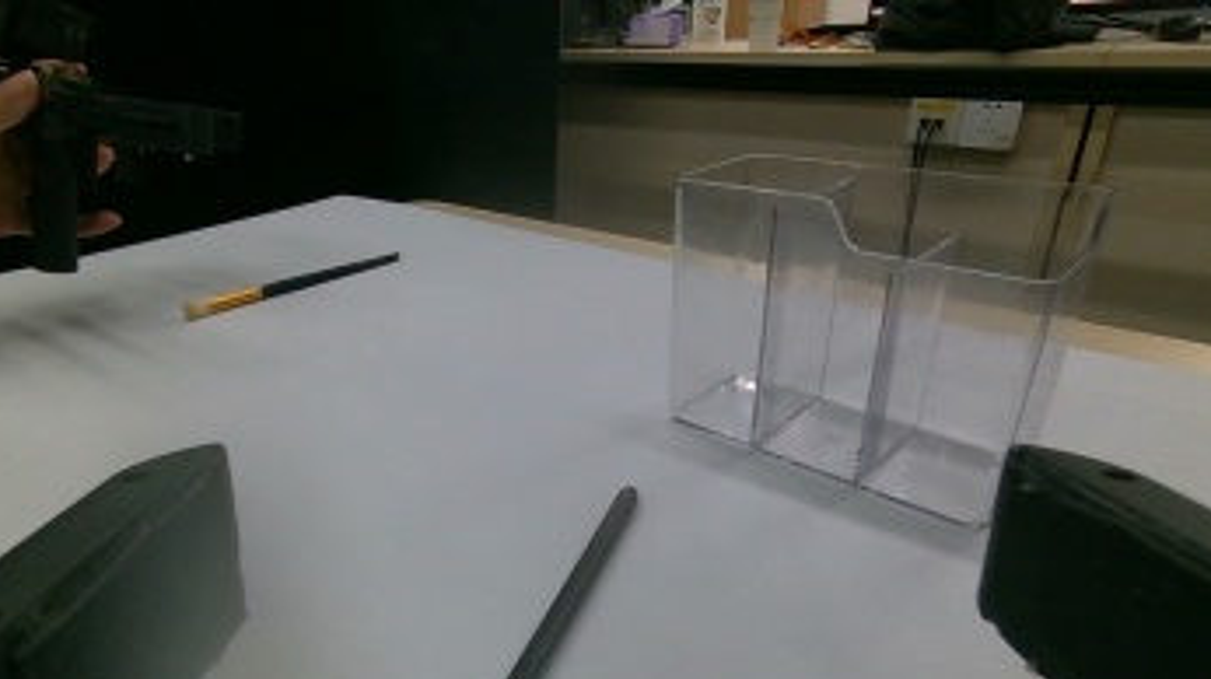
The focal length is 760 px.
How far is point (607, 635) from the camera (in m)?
0.213
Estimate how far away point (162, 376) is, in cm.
38.6
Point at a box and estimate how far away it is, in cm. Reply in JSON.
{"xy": [880, 281], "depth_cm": 23.6}
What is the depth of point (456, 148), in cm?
128.3
